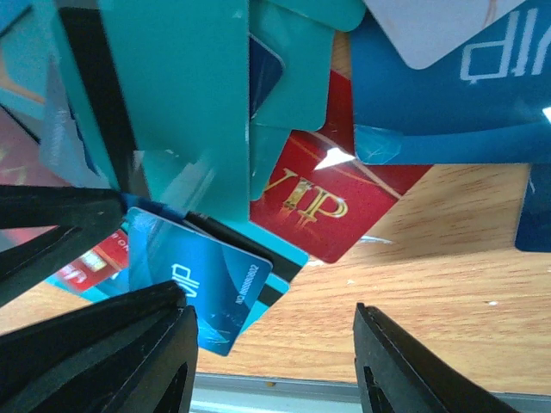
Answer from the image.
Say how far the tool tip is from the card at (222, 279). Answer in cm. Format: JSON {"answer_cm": 4.0}
